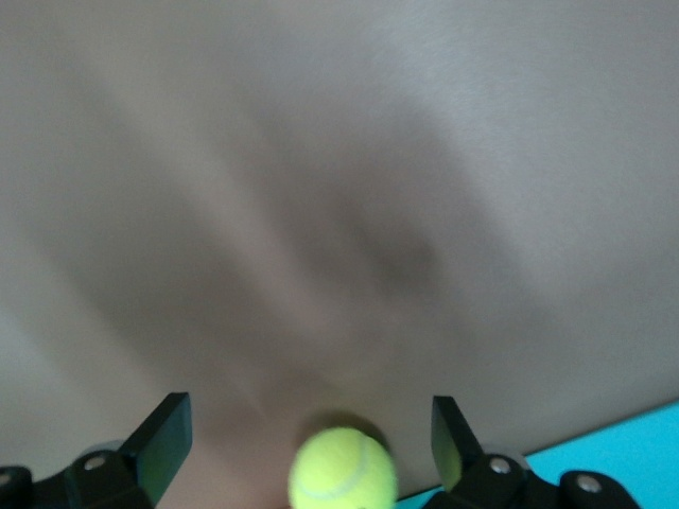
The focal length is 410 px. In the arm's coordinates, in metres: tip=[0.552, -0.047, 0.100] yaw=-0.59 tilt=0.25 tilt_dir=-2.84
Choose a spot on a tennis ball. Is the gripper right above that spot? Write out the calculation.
Tennis ball: pixel (342, 469)
Going straight down, the gripper lands at: (348, 301)
Gap right in the picture ≈ 0.002 m
Gap up in the picture ≈ -0.089 m
Picture right, in the arm's axes = (cos(yaw), sin(yaw)) = (cos(-0.59), sin(-0.59)) = (0.831, -0.556)
Picture up, in the arm's axes = (-sin(yaw), cos(yaw)) = (0.556, 0.831)
Move = gap right × picture right + gap up × picture up = 0.002 × (0.831, -0.556) + (-0.089) × (0.556, 0.831) = (-0.048, -0.075) m
Goal = tip + move = (0.552, -0.047) + (-0.048, -0.075) = (0.504, -0.122) m
Distance to move = √((-0.048)² + (-0.075)²) = 0.089 m
Lined up (within 0.02 m)? 0.089 ≥ 0.02, so no
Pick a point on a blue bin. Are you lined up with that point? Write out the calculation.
Blue bin: pixel (637, 439)
Going straight down, the gripper lands at: (348, 301)
Gap right in the picture ≈ 0.182 m
Gap up in the picture ≈ -0.083 m
Picture right, in the arm's axes = (cos(yaw), sin(yaw)) = (cos(-0.59), sin(-0.59)) = (0.831, -0.556)
Picture up, in the arm's axes = (-sin(yaw), cos(yaw)) = (0.556, 0.831)
Move = gap right × picture right + gap up × picture up = 0.182 × (0.831, -0.556) + (-0.083) × (0.556, 0.831) = (0.105, -0.170) m
Goal = tip + move = (0.552, -0.047) + (0.105, -0.170) = (0.657, -0.217) m
Distance to move = √(0.105² + (-0.170)²) = 0.200 m
Lined up (within 0.02 m)? 0.200 ≥ 0.02, so no
